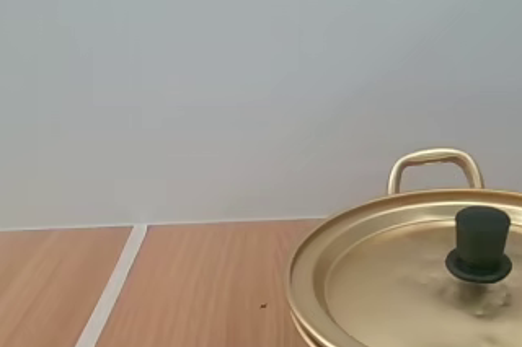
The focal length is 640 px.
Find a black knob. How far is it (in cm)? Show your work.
Position in the image: (478, 261)
Edges: (478, 206), (478, 282)
Apparent size = 282 - 206 = 76 px
Physical size: about 3.3 cm
Depth = focal length * physical size / apparent size = 640 * 3.3 / 76 = 27.8 cm
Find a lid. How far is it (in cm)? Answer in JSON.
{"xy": [457, 294], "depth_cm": 26.3}
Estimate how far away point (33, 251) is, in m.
0.481
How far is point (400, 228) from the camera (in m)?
0.332
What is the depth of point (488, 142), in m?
0.460
